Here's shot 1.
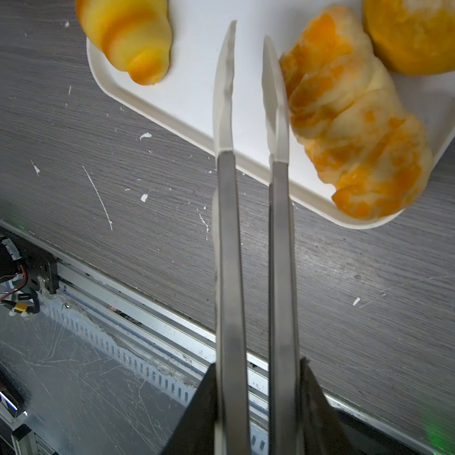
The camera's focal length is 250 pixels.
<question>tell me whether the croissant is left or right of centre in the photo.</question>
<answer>right</answer>
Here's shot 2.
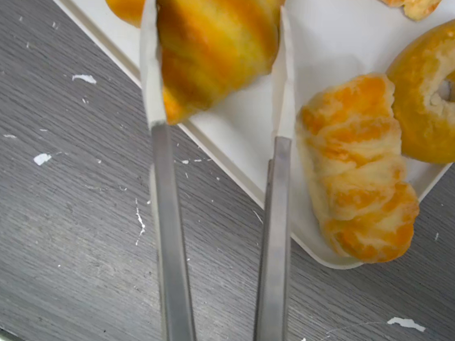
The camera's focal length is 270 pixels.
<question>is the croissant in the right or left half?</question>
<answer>right</answer>
